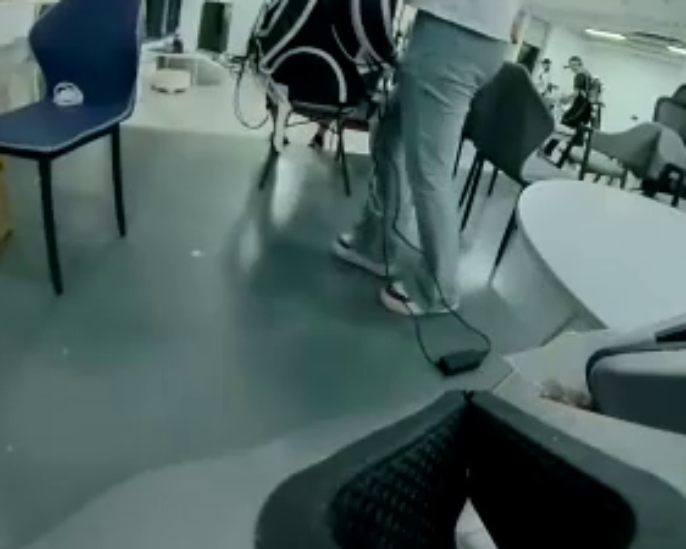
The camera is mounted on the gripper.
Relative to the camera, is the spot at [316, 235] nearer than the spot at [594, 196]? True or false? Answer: False
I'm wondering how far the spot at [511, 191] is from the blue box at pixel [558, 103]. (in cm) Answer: Not in this picture
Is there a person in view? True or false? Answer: True
